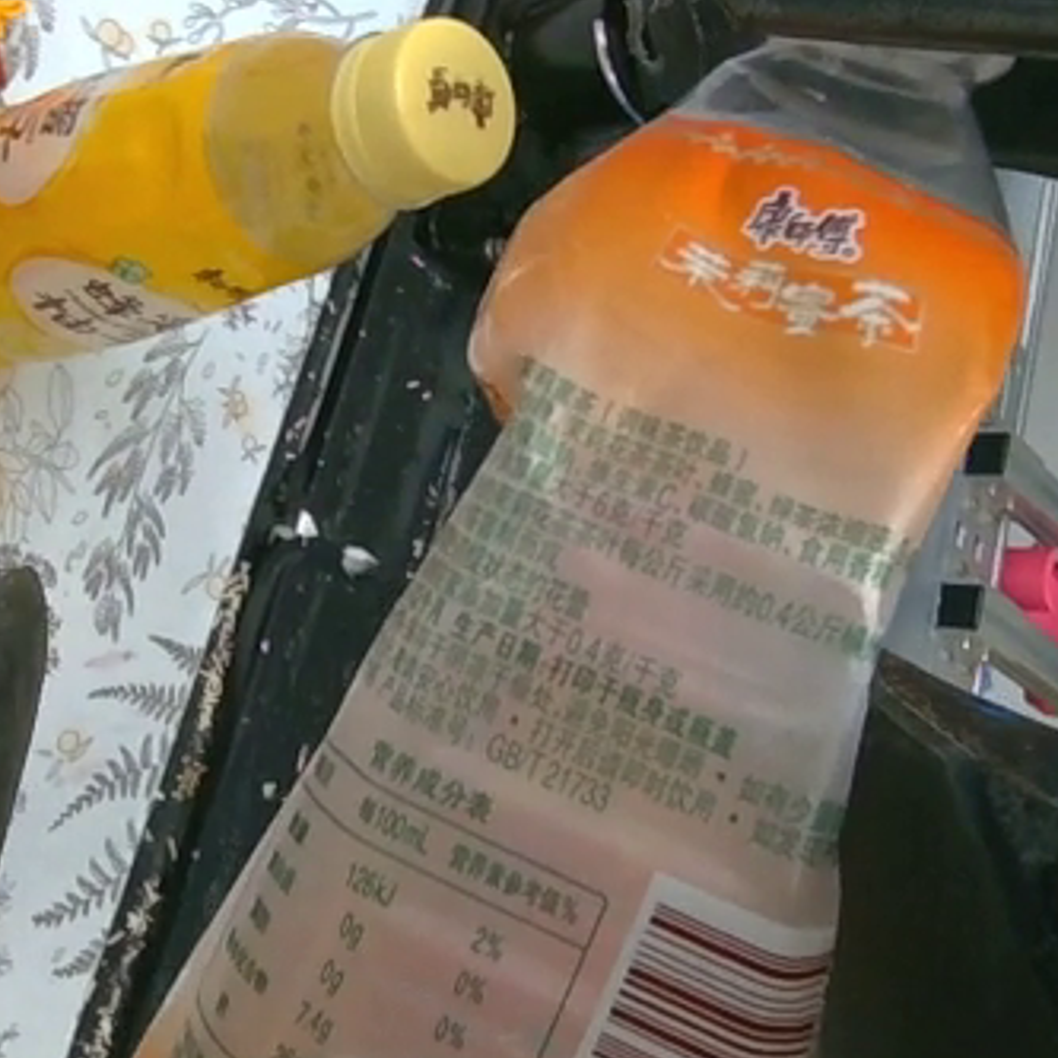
<question>To push the yellow cap at 424,103 closer to the yellow bottle at 154,192, which way in the camera image should the gripper shove it, right or left?</question>
<answer>left</answer>
<question>After a quarter turn clockwise, is the yellow cap at 424,103 above or below the yellow bottle at 154,192?</question>
<answer>below</answer>
